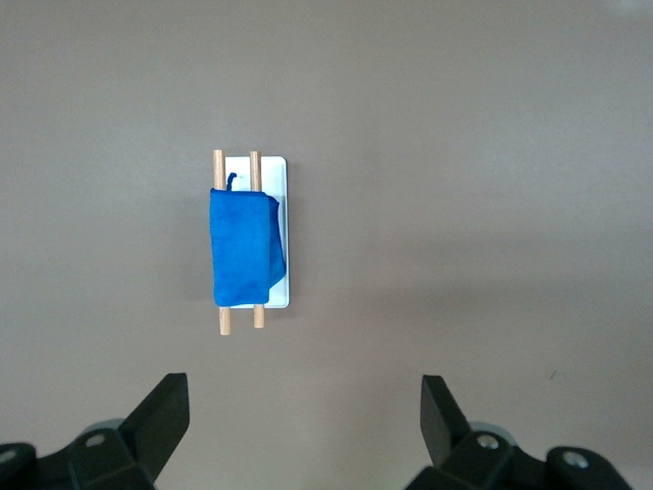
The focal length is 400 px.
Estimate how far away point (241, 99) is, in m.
0.61
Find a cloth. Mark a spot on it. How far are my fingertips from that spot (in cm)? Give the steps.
Where the fingertips would meet: pixel (304, 398), depth ≈ 16.4 cm
Cloth: pixel (243, 216), depth ≈ 50.8 cm
Ahead = object depth - fingertip depth = 50.8 - 16.4 = 34.4 cm
Right of the fingertips ≈ -10.0 cm
Down from the fingertips ≈ -10.4 cm
Distance = √(ahead² + right² + down²) = √(34.4² + (-10.0)² + (-10.4)²) = 37.3 cm
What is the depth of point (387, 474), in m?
0.69
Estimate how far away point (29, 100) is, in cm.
61.2
